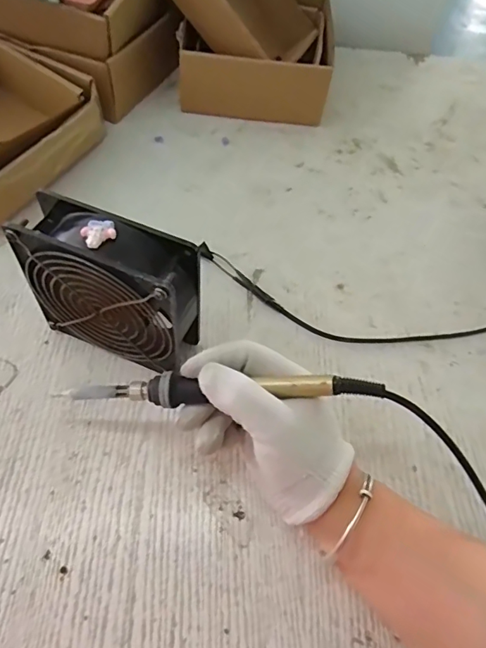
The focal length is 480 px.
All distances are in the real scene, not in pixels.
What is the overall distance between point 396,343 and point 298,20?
46.1cm

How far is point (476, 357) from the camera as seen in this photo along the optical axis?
411 mm

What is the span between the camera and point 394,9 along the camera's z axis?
3.847 ft

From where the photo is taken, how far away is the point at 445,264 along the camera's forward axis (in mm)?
467

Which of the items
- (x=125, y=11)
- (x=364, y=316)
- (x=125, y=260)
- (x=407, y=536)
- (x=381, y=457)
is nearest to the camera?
(x=407, y=536)

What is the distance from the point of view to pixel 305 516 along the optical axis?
290 mm

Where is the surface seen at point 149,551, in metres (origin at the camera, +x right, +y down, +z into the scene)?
(-0.061, 0.148, 0.312)

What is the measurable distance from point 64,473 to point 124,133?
387 mm

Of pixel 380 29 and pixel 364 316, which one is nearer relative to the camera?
pixel 364 316

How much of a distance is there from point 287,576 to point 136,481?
0.391 ft

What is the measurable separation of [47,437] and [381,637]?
0.852 ft

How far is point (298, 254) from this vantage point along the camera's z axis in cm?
46.7

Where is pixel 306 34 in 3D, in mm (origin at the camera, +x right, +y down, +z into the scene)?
(83, -379, 626)

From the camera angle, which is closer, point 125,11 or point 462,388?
point 462,388

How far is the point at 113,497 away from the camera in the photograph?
1.081 ft

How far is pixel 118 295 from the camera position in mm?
313

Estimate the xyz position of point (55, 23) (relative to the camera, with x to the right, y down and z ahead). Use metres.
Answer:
(-0.208, -0.333, 0.531)

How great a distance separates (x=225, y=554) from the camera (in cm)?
31.5

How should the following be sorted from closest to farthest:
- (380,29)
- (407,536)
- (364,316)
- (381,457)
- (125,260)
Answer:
(407,536), (125,260), (381,457), (364,316), (380,29)

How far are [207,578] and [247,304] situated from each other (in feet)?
0.718

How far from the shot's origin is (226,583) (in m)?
0.305

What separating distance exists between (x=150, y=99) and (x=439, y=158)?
35.6cm

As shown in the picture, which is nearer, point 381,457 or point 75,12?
point 381,457
